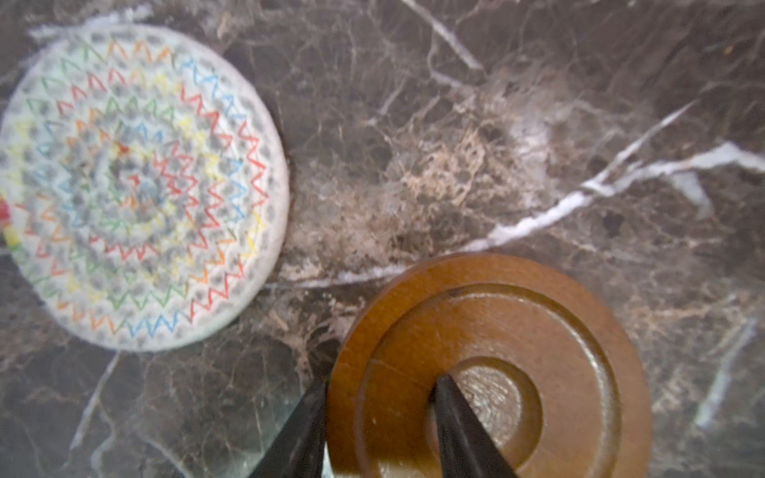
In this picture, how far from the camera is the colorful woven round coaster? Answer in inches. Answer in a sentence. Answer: From where the picture was taken, the colorful woven round coaster is about 3.7 inches away.
